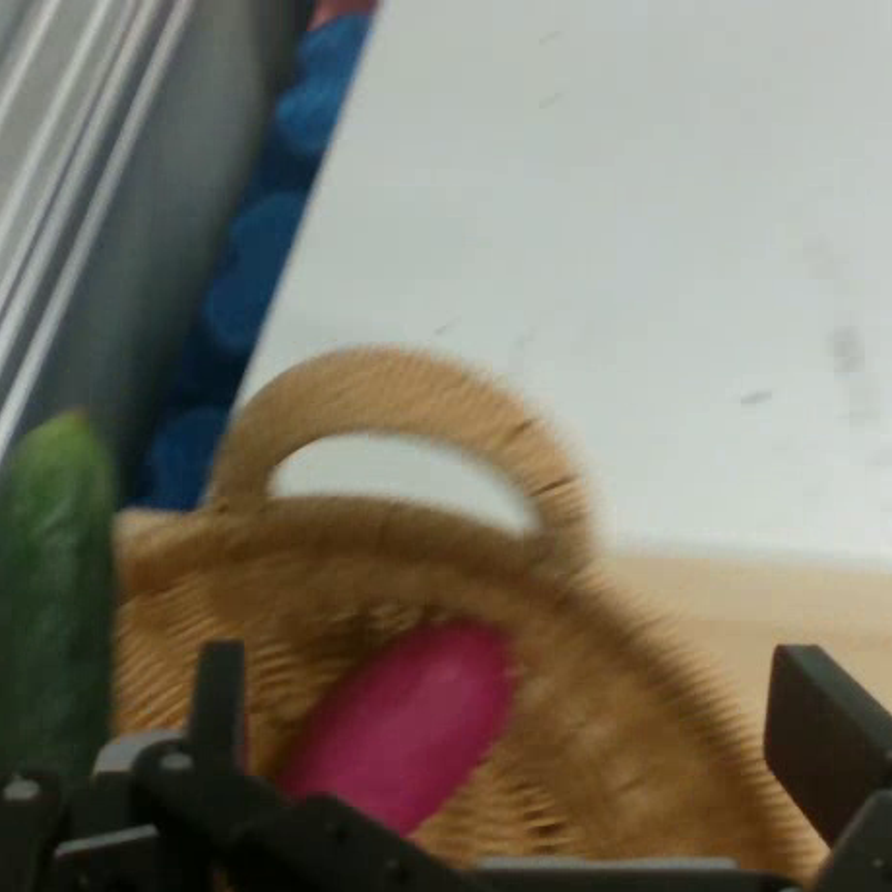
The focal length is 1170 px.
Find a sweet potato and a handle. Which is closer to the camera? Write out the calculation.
Sweet potato: pixel (408, 722), depth ≈ 32.6 cm
Handle: pixel (408, 396), depth ≈ 29.4 cm
Compare the depths: 29.4 < 32.6
Answer: handle
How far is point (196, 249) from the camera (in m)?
0.753
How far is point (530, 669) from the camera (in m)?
0.350
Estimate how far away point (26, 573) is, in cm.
29.7
